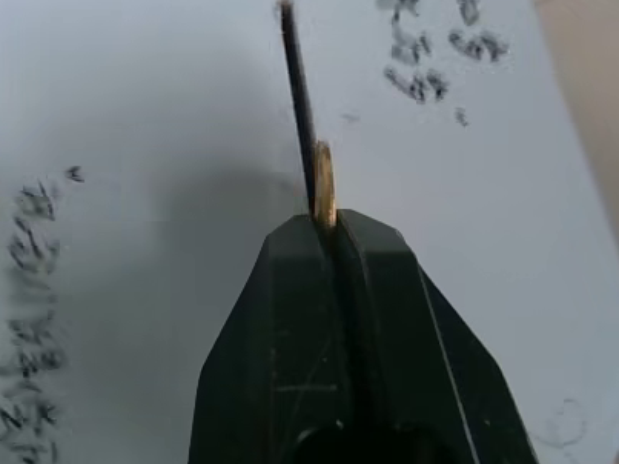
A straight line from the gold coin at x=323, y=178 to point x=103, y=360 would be 1.9 inches long.
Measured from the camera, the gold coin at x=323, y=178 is 4.2 inches away.
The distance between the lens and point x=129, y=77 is 4.6 inches.
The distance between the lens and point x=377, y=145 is 4.8 inches.
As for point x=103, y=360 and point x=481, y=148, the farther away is point x=481, y=148.
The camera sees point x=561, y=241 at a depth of 5.0 inches.
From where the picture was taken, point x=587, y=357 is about 4.7 inches away.
